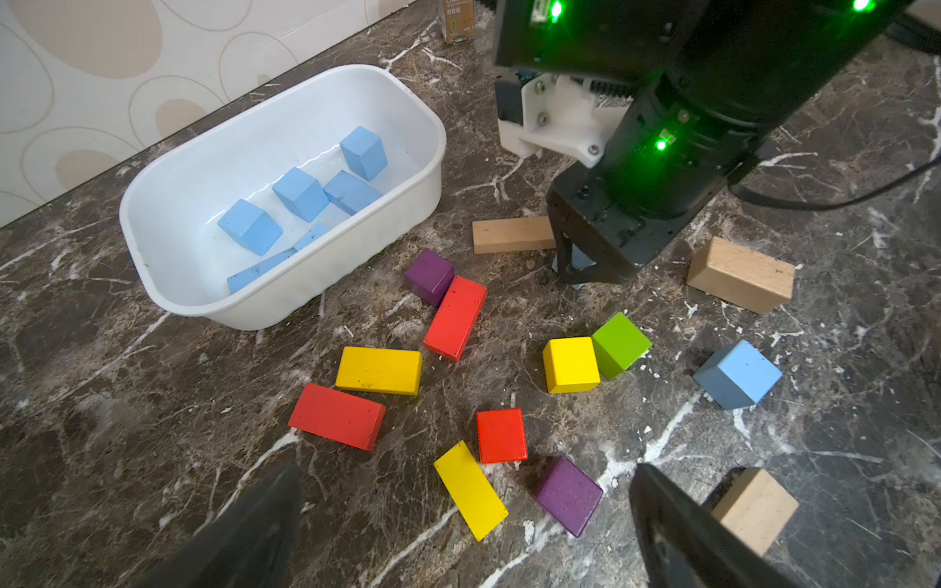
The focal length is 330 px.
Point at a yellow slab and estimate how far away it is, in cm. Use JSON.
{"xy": [478, 503], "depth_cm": 20.7}
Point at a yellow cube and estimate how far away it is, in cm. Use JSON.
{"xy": [566, 356], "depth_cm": 22.7}
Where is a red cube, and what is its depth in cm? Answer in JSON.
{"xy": [501, 431], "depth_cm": 20.9}
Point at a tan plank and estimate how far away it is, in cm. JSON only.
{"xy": [501, 235], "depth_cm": 28.9}
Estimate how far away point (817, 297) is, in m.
0.269
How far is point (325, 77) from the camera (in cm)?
31.2
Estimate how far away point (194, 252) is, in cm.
31.0
